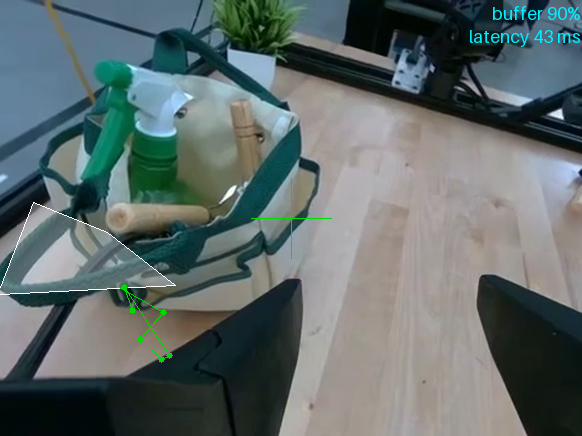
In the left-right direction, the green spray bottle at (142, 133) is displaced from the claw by 0.155 meters left.
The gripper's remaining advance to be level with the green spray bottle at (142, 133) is 0.177 meters.
